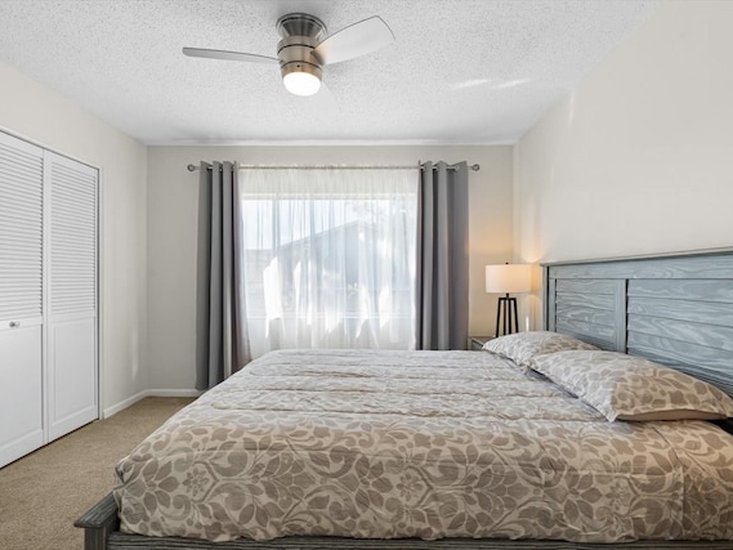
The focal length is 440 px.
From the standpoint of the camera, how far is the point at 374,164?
14.3 ft

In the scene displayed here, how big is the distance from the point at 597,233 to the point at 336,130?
2.36m

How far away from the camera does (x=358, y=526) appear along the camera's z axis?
1.40 meters

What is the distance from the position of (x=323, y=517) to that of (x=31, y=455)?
8.80 feet

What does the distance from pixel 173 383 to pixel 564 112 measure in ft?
14.0

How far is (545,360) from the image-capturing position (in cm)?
222

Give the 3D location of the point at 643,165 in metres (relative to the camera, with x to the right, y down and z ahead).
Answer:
(1.43, -0.57, 2.28)

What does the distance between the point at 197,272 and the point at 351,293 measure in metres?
1.49

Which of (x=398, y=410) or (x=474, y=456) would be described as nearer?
(x=474, y=456)

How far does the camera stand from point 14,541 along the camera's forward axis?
2038 millimetres

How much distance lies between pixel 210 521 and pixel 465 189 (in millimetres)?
3568

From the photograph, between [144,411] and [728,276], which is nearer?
[728,276]

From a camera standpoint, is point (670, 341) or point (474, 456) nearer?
point (474, 456)

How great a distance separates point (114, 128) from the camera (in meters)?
3.95

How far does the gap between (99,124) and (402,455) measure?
3.80 metres

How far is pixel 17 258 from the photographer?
2.94 m

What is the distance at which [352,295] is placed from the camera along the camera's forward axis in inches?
170

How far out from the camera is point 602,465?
4.58ft

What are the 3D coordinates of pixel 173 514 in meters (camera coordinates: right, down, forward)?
(-0.62, 0.77, 1.42)

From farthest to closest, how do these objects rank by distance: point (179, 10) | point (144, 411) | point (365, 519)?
point (144, 411)
point (179, 10)
point (365, 519)

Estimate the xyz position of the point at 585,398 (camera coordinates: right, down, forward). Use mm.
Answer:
(862, 487, 1737)

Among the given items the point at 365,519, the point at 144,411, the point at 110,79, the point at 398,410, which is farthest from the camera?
the point at 144,411

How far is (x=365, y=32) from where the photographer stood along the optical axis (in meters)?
2.03
